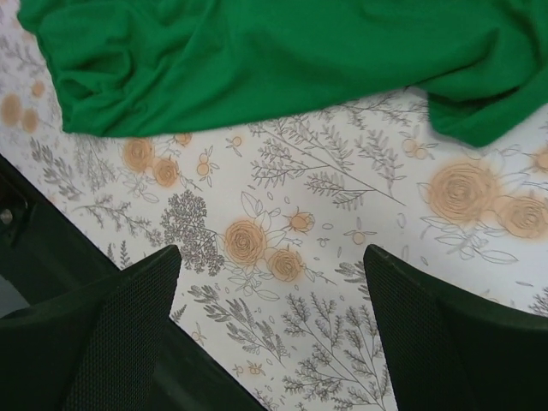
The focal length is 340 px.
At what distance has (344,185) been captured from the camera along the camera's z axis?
10.22 inches

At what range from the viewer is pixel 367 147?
0.829ft

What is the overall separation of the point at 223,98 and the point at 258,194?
3.47 inches

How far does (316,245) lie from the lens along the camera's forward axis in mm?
269

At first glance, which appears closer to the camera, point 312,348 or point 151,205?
point 312,348

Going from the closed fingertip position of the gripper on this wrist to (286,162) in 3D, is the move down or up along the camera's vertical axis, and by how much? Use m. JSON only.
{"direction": "up", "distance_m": 0.058}

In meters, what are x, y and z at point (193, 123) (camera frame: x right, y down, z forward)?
(-0.074, -0.078, 0.307)

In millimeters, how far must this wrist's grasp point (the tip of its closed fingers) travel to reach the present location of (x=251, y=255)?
144

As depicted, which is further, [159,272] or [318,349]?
[318,349]

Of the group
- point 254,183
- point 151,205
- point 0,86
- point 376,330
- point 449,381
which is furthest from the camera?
point 0,86

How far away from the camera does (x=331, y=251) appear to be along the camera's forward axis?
264mm

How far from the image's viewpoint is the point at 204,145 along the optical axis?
307 millimetres

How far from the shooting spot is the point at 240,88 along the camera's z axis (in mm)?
280

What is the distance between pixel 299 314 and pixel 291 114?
6.44 inches

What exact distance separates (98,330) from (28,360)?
0.023 meters

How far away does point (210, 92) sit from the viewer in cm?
29.1

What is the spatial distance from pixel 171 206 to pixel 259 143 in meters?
0.106

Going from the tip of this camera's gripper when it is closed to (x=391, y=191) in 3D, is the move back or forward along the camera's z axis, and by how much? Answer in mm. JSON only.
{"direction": "forward", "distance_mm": 98}

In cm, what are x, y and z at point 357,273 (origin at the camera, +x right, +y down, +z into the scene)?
(6.3, 4.9, 25.7)

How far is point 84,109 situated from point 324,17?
239mm

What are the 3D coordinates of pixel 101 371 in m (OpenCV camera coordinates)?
(-0.043, 0.041, 0.084)

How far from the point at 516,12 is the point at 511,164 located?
9.0cm

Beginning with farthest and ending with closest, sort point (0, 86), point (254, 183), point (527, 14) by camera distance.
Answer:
1. point (0, 86)
2. point (254, 183)
3. point (527, 14)

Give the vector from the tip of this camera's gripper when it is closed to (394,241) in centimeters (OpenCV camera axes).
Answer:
(8.9, 0.4, 9.7)

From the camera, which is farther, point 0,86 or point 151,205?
point 0,86

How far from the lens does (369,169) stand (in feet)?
0.828

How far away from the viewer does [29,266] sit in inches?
15.96
